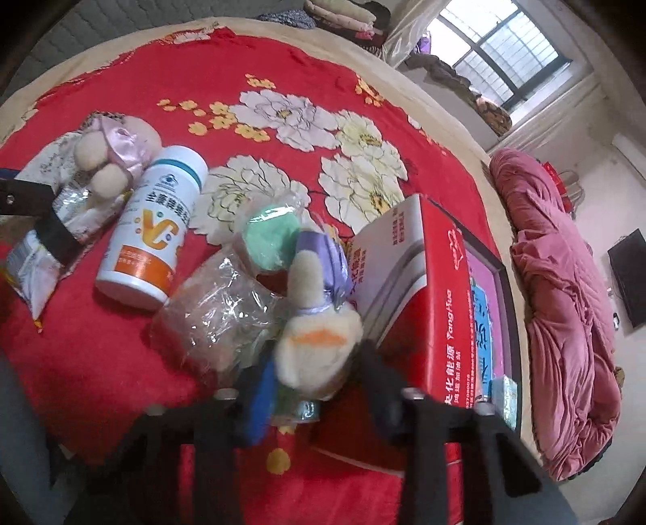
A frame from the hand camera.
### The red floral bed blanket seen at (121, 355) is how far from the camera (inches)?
4.1 in

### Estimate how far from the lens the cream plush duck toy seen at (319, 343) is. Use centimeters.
11.0 cm

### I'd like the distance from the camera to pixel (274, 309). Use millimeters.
124 mm

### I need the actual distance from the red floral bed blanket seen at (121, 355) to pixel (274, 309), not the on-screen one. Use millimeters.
99 mm

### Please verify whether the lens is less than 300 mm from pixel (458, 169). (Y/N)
N

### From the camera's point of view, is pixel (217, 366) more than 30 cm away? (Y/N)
N

